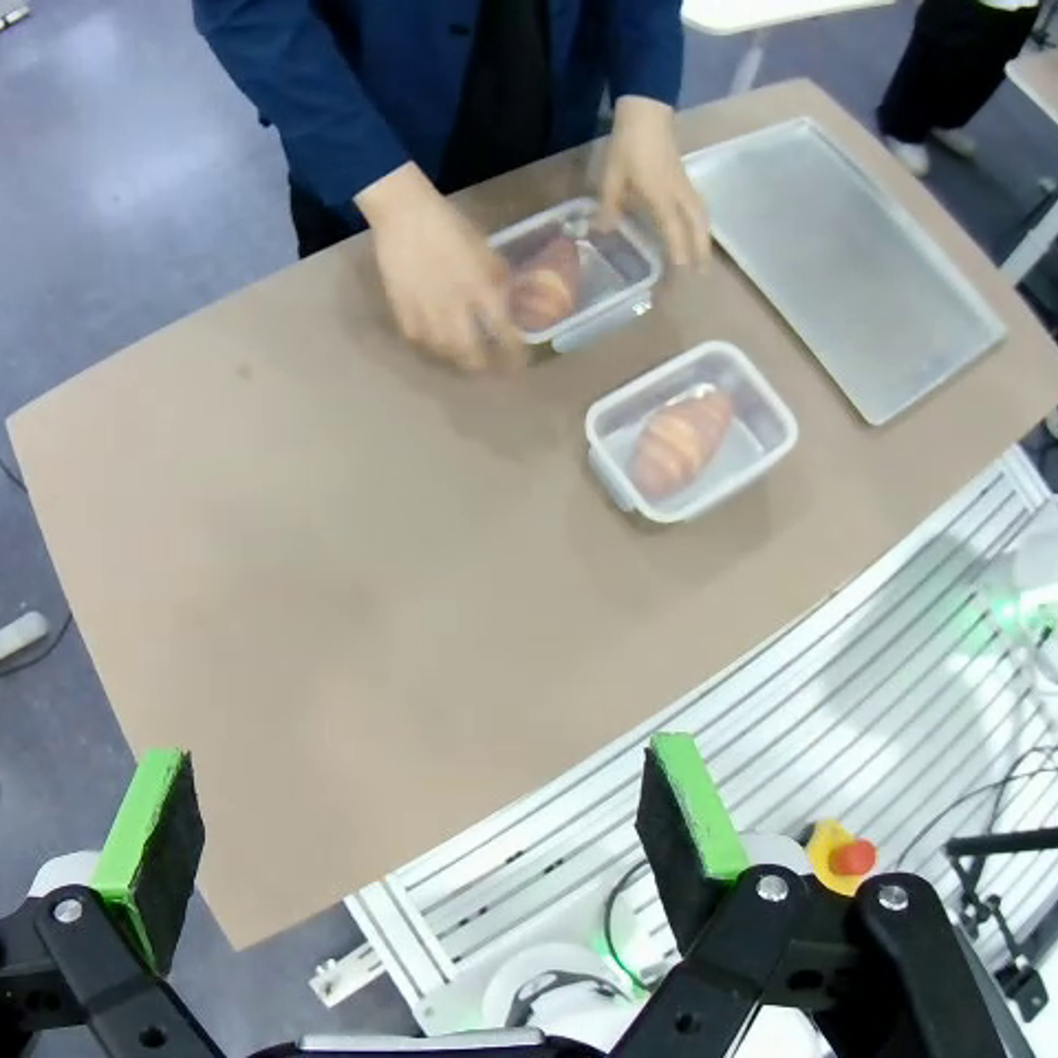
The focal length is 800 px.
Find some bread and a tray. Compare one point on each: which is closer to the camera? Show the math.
Bread: pixel (677, 441), depth ~ 71.5 cm
Tray: pixel (834, 252), depth ~ 84.6 cm
Depths: 71.5 < 84.6
Closer to the camera: bread
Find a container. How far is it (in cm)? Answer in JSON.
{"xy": [761, 435], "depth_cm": 73.9}
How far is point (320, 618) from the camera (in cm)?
71.1
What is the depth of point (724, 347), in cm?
72.6
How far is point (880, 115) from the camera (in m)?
2.050
